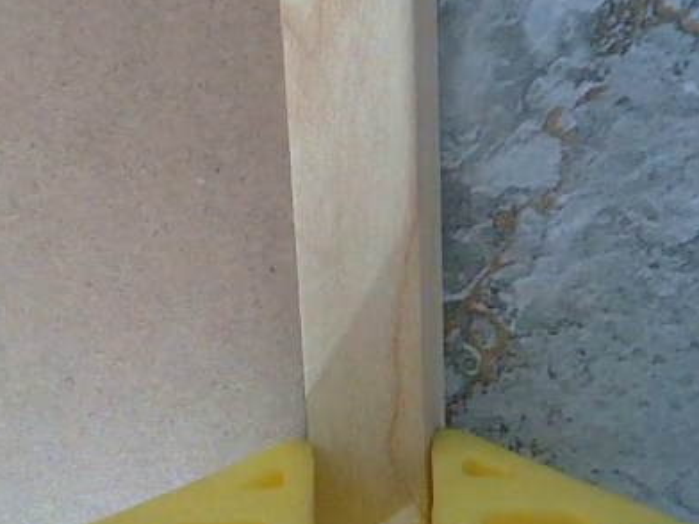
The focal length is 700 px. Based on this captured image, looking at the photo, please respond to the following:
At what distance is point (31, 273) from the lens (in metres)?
0.11

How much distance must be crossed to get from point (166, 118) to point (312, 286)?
34 mm

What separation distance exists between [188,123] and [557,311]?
5.7 cm

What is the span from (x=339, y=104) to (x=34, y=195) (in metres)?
0.06

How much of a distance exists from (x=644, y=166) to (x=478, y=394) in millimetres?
38

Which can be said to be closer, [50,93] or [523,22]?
[523,22]

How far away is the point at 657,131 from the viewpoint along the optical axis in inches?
3.19

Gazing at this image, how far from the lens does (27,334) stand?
116 millimetres

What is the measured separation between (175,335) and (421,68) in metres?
0.06

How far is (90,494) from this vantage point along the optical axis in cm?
12.2

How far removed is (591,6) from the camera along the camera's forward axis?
0.08 meters

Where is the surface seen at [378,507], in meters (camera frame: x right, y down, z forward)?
(0.004, 0.031, 0.091)

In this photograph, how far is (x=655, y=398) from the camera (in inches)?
3.56

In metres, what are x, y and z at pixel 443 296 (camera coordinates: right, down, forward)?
(0.013, 0.005, 0.095)

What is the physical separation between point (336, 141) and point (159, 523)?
0.04 meters

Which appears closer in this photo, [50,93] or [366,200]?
[366,200]

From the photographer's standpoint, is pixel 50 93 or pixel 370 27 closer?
pixel 370 27

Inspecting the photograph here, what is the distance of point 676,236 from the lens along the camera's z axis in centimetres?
8.4

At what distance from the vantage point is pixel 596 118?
8.3 centimetres

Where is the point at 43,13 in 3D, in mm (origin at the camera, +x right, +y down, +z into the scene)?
(-45, -37, 100)

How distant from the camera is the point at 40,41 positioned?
0.333 feet
